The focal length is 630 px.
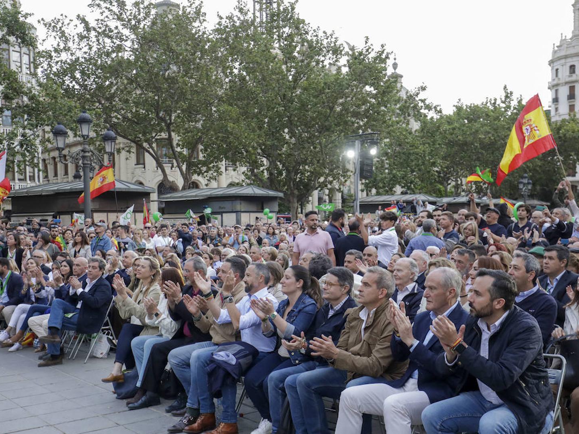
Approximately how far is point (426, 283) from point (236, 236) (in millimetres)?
13308

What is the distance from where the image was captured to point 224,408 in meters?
6.32

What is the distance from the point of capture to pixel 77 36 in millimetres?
33399

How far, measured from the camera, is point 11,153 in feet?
87.5

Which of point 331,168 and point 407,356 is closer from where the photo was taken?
point 407,356

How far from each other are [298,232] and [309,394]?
14.0 meters

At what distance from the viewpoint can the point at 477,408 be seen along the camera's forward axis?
172 inches

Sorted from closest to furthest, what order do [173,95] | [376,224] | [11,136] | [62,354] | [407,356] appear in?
[407,356], [62,354], [376,224], [11,136], [173,95]

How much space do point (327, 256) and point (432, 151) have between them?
4445cm

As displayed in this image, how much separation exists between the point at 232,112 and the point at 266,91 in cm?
334

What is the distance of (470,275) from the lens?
692 cm

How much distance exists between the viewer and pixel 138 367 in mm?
7623

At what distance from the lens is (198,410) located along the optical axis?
6.49 metres

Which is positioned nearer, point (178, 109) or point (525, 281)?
point (525, 281)

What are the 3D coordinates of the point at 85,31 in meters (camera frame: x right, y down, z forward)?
(-10.57, -9.61, 33.29)

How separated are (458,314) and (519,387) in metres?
0.84

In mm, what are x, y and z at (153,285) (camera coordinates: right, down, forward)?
(-1756, 881, 8258)

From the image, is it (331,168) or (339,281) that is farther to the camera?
(331,168)

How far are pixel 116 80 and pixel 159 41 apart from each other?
3.61 meters

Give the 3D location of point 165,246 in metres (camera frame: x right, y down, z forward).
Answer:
(-2.93, 0.69, 15.10)

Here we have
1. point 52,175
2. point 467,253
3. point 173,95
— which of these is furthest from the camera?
point 52,175

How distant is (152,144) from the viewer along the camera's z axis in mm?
36691

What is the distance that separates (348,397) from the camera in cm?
495
